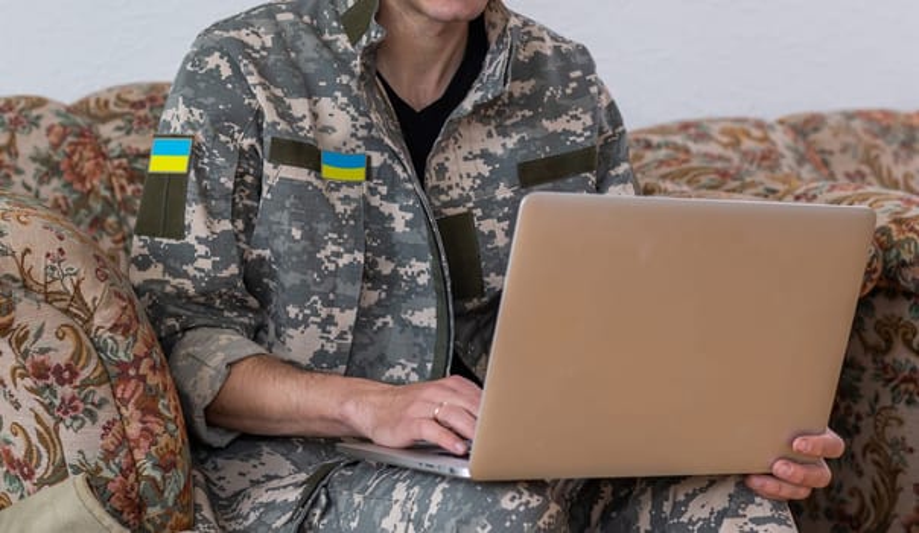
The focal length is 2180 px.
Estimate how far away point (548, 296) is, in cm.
180.9
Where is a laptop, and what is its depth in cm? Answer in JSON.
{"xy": [662, 338], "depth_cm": 185.7}
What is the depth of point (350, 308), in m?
2.213
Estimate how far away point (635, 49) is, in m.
3.087
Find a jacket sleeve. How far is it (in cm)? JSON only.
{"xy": [210, 232], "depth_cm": 214.1}
